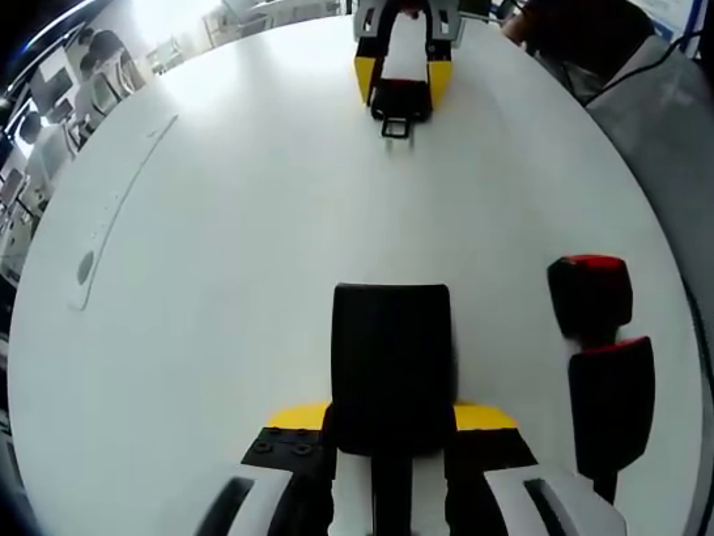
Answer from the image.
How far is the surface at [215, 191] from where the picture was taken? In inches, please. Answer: That's 8.0 inches.
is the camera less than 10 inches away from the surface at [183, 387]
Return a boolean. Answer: true
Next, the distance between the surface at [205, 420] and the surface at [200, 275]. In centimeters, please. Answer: About 9.4 centimeters apart.
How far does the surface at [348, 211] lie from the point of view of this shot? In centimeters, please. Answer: It's 17.5 centimeters away.
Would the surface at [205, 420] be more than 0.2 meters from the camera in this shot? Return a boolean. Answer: false
